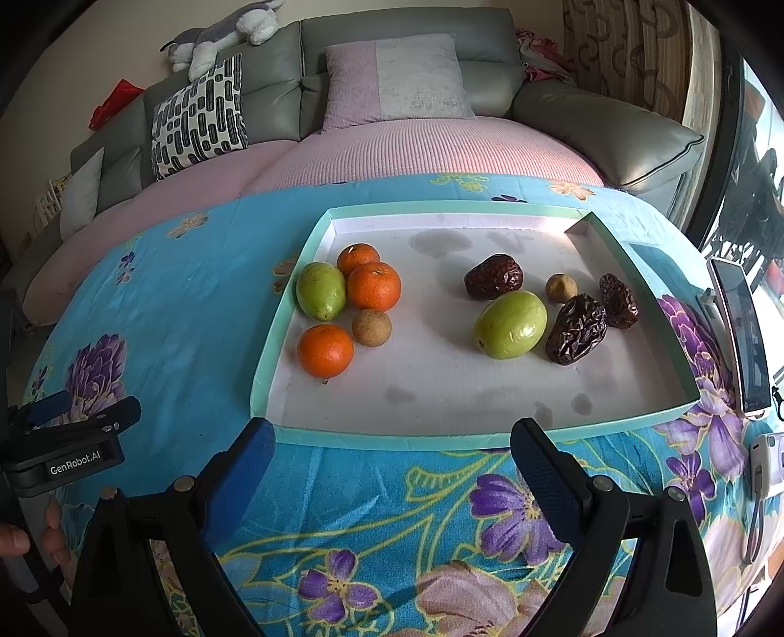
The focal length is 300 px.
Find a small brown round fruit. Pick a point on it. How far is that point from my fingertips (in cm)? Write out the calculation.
Where the fingertips would meet: at (393, 419), depth ≈ 12.9 cm
Small brown round fruit: at (372, 327), depth ≈ 19.5 cm
Forward = object depth − fingertip depth = 19.5 − 12.9 = 6.6 cm
Right of the fingertips ≈ -1.3 cm
Down from the fingertips ≈ -4.3 cm
Total distance = √(forward² + right² + down²) = √(6.6² + (-1.3)² + (-4.3)²) = 8.0 cm
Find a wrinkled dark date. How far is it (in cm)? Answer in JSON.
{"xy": [576, 330], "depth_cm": 17.0}
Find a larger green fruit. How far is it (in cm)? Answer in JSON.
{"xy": [511, 324], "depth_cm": 16.7}
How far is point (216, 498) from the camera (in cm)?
6.1
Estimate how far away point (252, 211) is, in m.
0.378
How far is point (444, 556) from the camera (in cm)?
12.1
